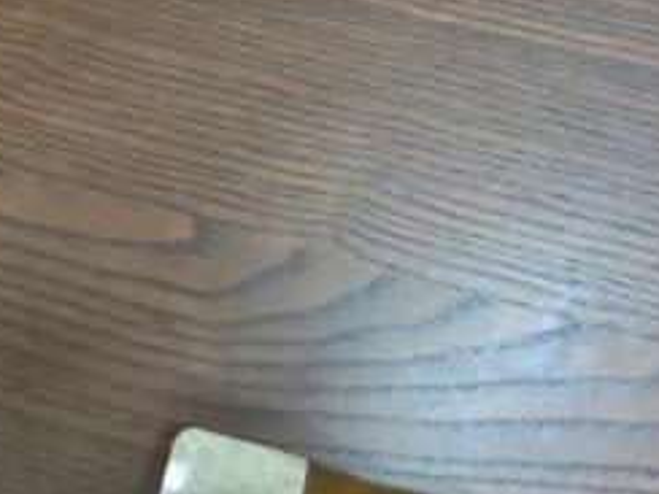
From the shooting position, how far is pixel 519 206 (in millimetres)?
319

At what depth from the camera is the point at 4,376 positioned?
29.6cm

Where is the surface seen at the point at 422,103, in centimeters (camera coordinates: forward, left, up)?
(32.0, -3.0, 4.9)

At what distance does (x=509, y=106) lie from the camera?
1.059 ft

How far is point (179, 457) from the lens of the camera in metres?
0.279

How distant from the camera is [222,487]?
27.6 cm

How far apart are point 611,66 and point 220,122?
0.133 m

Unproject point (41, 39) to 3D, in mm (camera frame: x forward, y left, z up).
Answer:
(312, 105, 77)

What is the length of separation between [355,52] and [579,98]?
7.7cm

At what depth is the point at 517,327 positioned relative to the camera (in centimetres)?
31.4

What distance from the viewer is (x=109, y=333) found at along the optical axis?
0.988ft

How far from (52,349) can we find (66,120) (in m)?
0.083

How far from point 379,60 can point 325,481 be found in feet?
0.479

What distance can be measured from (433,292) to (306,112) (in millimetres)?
76

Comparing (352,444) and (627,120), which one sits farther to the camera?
(627,120)

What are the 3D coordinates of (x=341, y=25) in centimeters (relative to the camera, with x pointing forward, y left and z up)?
(32.2, -0.3, 7.8)

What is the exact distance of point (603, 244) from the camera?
1.048 feet

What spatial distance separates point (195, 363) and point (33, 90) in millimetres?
116

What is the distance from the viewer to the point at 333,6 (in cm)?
32.2
